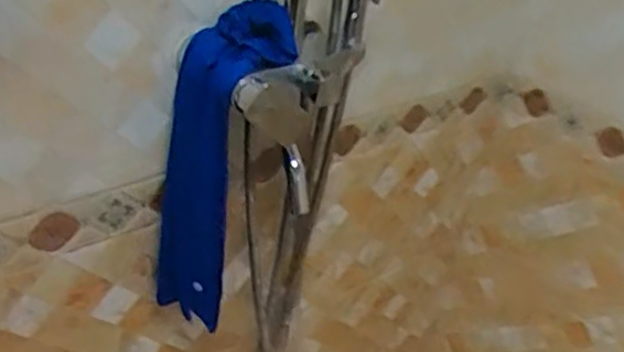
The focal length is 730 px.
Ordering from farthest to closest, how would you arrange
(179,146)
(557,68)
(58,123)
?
(557,68), (179,146), (58,123)

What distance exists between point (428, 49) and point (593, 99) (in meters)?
0.291

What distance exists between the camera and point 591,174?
4.160 ft

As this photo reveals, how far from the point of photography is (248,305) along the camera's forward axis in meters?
1.129

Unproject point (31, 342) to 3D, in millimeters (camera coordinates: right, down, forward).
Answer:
(-342, 203, 896)

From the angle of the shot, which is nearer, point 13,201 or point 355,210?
point 13,201

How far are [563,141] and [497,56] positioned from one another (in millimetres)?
190

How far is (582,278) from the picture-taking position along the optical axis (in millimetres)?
1349

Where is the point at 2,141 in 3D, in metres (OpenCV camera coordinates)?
(-0.308, -0.034, 0.727)

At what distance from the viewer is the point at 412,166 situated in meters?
1.243

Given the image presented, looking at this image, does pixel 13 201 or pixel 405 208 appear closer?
pixel 13 201

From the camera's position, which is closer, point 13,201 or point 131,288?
point 13,201

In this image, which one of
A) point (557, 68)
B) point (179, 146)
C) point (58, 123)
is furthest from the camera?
point (557, 68)

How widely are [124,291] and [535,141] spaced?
76.5 centimetres

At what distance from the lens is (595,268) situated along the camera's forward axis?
131.5 cm

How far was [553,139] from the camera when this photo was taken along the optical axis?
1268mm

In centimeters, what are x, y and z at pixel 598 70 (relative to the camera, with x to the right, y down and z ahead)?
(46.1, -17.1, 118.0)

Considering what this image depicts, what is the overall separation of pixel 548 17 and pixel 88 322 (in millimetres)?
836

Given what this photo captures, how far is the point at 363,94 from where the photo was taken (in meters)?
1.047

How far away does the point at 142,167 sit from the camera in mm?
864

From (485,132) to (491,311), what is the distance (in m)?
0.422

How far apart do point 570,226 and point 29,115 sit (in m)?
0.968

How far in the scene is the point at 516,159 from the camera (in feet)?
4.443
